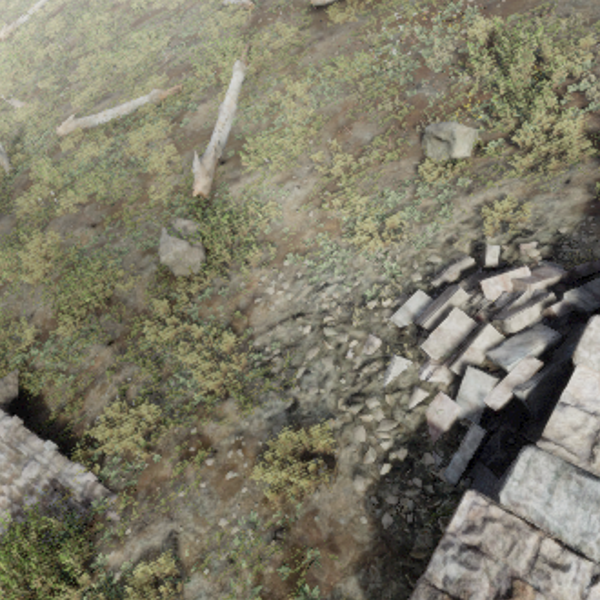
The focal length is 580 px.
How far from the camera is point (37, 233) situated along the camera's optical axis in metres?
13.0

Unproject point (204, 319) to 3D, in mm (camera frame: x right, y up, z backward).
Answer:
(-1697, -304, -10112)

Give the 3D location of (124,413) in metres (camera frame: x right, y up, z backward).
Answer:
(-2.79, -1.76, -9.14)

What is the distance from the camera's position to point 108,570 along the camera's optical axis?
7.53 metres

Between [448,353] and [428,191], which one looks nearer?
[448,353]

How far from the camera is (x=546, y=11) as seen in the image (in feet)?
38.1

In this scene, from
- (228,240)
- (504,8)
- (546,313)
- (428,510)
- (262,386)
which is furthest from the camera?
(504,8)

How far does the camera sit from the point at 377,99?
463 inches

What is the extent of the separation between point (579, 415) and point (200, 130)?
33.7 ft

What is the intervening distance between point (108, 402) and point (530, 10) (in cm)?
1118

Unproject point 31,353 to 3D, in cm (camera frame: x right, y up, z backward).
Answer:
(-530, -103, -1117)

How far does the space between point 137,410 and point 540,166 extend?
740 centimetres

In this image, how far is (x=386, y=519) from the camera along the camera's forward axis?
6.72 m

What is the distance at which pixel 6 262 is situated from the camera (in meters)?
12.7

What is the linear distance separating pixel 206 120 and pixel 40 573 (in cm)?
990

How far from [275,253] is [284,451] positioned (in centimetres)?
413

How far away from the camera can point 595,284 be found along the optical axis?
24.1 ft

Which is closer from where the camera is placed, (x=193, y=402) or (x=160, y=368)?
(x=193, y=402)

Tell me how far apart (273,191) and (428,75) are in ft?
13.1

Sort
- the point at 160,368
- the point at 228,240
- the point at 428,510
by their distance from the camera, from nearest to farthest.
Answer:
the point at 428,510 → the point at 160,368 → the point at 228,240

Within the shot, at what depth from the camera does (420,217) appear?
9820 millimetres

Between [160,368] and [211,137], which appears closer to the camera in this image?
[160,368]

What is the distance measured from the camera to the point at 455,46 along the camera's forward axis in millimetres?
11979
